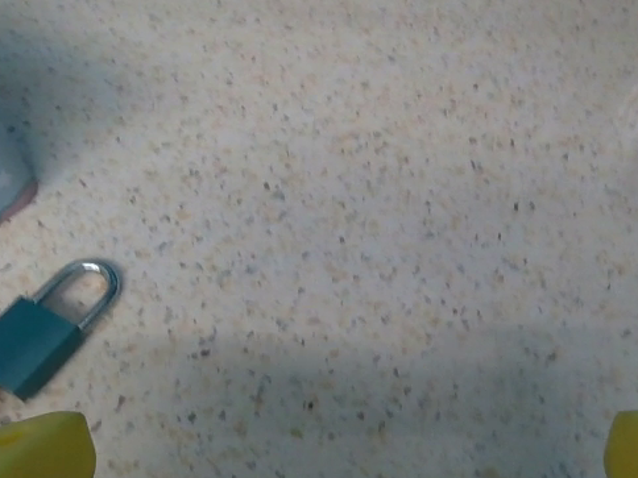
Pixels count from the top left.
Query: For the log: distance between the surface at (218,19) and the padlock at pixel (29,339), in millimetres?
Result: roughly 195 millimetres
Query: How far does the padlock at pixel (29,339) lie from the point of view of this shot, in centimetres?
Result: I'd estimate 15.5 centimetres.
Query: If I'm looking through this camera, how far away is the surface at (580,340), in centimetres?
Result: Looks like 17.0 centimetres.
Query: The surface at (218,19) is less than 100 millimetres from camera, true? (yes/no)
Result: no
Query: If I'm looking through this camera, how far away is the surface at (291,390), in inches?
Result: 6.2 inches.
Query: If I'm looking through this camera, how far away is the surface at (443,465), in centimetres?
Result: Somewhere near 14.5 centimetres.
